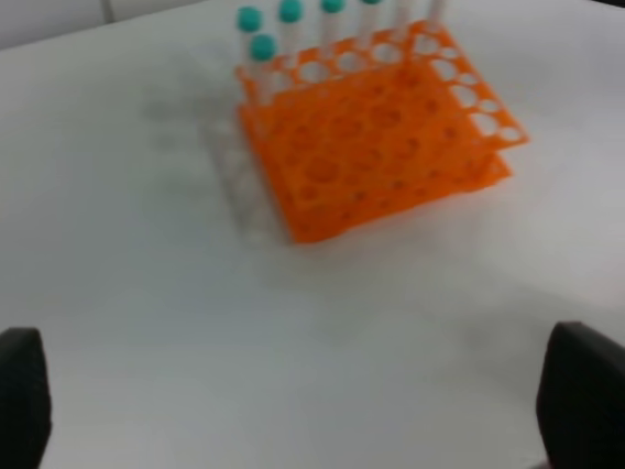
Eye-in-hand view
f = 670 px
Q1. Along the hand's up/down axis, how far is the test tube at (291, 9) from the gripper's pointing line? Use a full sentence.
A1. Measured in the wrist cam image, the test tube at (291, 9)'s vertical distance from the end effector's aim line is 0.016 m up.

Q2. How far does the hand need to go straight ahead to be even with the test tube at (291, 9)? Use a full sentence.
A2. The gripper's remaining advance to be level with the test tube at (291, 9) is 0.419 m.

